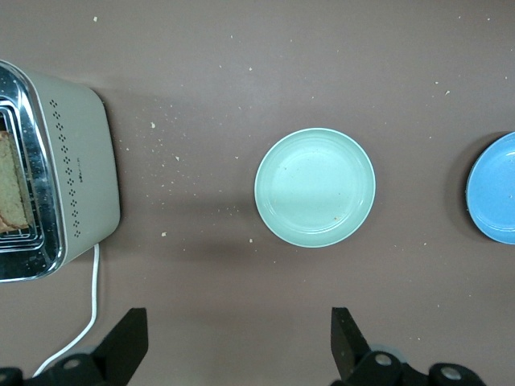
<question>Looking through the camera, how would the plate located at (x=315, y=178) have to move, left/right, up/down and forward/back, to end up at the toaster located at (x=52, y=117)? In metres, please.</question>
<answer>left by 0.330; up by 0.061; back by 0.171</answer>
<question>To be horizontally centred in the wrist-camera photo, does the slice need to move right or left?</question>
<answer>right</answer>
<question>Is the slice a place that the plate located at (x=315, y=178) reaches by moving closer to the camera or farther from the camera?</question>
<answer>closer</answer>
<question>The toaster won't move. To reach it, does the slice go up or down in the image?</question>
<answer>up</answer>
